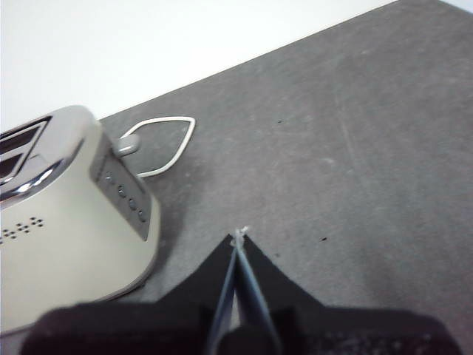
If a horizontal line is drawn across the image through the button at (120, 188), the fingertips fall below it.
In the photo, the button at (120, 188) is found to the left of the gripper.
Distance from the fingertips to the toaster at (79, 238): 23.7 centimeters.
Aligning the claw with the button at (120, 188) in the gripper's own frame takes 12.9 centimeters to the left and 6.8 centimeters down.
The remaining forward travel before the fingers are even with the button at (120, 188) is 21.1 centimeters.
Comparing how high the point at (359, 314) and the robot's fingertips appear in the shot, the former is lower.
